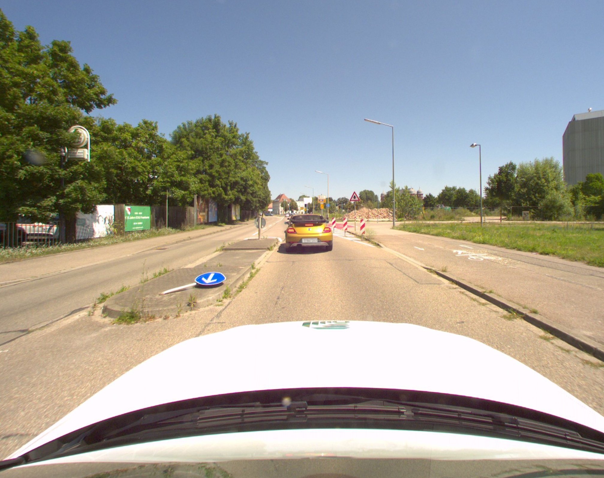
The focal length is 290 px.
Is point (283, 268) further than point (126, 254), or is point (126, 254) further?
point (126, 254)

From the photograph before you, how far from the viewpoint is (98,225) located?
1589cm

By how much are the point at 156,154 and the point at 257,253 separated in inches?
634

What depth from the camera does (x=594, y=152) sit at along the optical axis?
64.0 m

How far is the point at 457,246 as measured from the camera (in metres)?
10.9

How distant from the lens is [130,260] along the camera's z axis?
10793 millimetres

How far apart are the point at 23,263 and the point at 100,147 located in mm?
7870

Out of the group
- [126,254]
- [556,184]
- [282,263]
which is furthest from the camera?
[556,184]

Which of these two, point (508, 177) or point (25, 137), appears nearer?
point (25, 137)

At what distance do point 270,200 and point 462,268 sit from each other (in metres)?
61.1

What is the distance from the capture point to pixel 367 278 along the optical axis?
21.3ft

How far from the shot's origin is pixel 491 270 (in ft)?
21.4

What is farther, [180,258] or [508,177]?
[508,177]

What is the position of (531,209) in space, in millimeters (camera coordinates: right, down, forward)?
(32206, -4039, 38337)

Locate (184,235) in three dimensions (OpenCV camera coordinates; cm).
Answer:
(-778, -30, 2019)

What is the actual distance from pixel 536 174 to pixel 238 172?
42110 millimetres

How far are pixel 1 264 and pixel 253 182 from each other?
27.5m

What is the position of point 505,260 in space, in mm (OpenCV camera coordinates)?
(5536, 587, 7635)

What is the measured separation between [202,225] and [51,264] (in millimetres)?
17099

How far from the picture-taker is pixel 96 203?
1360 cm

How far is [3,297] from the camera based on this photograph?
6366mm

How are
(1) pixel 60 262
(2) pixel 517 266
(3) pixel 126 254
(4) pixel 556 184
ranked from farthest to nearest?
(4) pixel 556 184 > (3) pixel 126 254 > (1) pixel 60 262 > (2) pixel 517 266

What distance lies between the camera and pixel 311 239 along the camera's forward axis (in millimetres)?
10185
